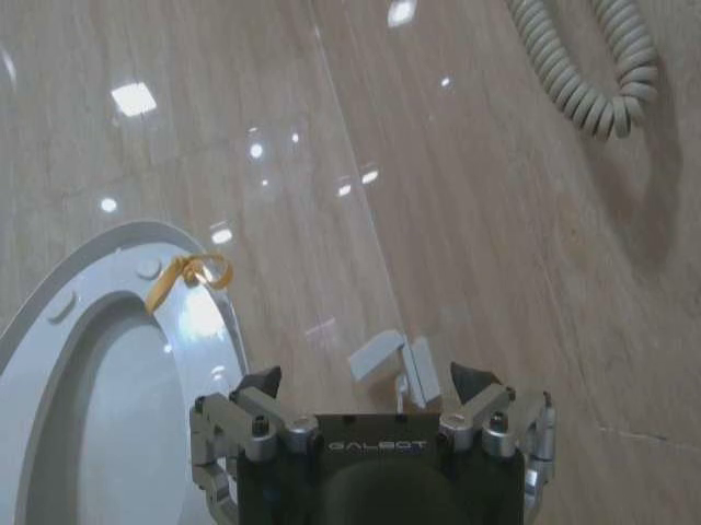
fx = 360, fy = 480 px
Q1. Compared to the point at <494, 240>, how much farther from the lens is the point at <348, 224>? Use a full sentence.
A1. The offset in depth of the point at <348, 224> relative to the point at <494, 240> is 18.9 inches.

Q2. Is it more than 16 inches from the camera to the point at <209, 139>? Write 1 for yes and 0 for no.
A2. 1

Q3. Which is further off, the point at <104, 467> or the point at <370, 77>? Use a full sentence.
A3. In terms of distance to the camera, between the point at <104, 467> and the point at <370, 77> the larger belongs to the point at <370, 77>.

Q4. What is the distance between the camera and the point at <246, 83>? Use a full sentence.
A4. From where the picture was taken, the point at <246, 83> is about 36.7 inches away.

Q5. Guess how far the point at <80, 55> is from the lens. Use a full sentence.
A5. Seen from the camera, the point at <80, 55> lies at a depth of 35.3 inches.

